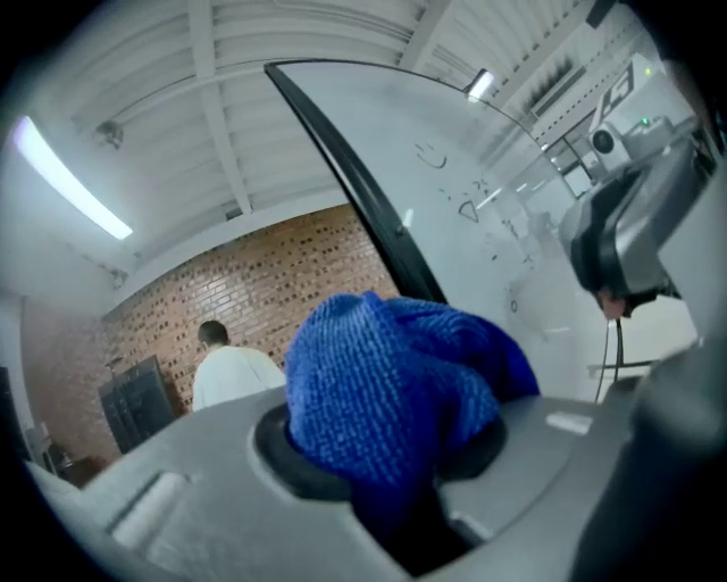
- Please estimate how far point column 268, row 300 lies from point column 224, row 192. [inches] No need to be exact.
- Looks like 48 inches.
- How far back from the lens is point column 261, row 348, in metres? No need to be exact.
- Point column 261, row 348 sits about 1.19 metres away.
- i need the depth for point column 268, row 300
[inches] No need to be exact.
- I'd say 52 inches.
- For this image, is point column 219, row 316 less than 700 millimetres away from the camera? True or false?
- false
